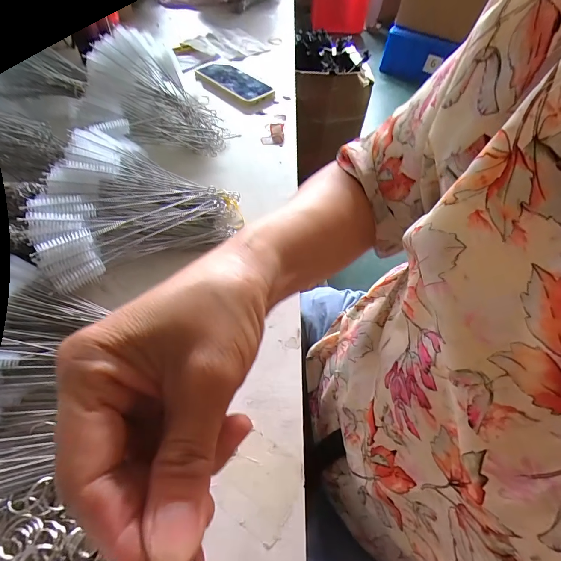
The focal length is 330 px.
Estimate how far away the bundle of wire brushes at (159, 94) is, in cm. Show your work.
Edge pixels: (87, 86), (235, 135)
True size ≈ 23.1 cm
Size in pixels = √((235 − 87)² + (135 − 86)²) = 156 px
Depth = focal length × true size ÷ size in pixels = 330 × 23.1 ÷ 156 = 48.9 cm
